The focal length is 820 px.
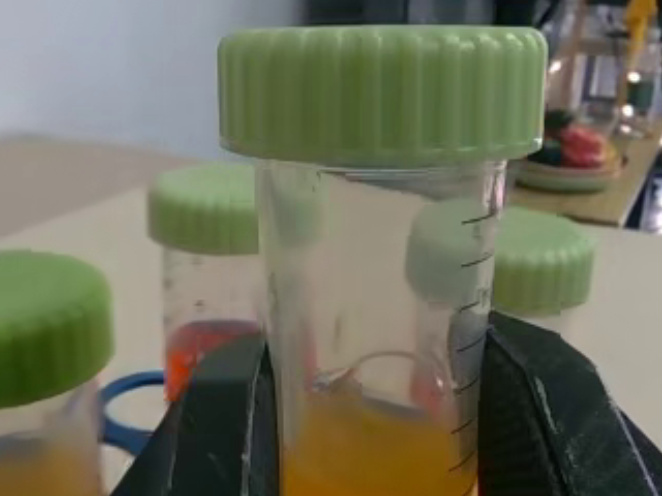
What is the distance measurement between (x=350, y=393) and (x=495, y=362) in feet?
0.050

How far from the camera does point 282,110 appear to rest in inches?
2.97

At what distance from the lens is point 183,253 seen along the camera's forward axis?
0.177 m

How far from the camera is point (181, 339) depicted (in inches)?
7.26

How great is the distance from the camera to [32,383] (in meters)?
0.119

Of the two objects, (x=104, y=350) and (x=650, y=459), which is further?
(x=104, y=350)

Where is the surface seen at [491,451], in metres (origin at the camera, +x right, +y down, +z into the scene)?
(0.017, 0.021, 0.085)

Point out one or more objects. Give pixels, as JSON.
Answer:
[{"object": "yellow-orange tube", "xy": [377, 457]}]

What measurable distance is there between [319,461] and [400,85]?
0.040 meters

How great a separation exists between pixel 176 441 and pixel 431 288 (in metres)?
0.028

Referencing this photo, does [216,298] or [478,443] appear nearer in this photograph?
[478,443]

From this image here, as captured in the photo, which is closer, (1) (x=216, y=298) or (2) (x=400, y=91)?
(2) (x=400, y=91)

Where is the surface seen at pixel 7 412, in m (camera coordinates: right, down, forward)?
(-0.048, 0.025, 0.119)

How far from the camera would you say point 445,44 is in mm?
72

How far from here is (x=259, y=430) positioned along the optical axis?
7.6cm

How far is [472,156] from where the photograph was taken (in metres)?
0.075

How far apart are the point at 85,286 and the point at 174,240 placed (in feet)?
0.155

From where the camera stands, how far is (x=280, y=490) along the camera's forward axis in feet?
0.292
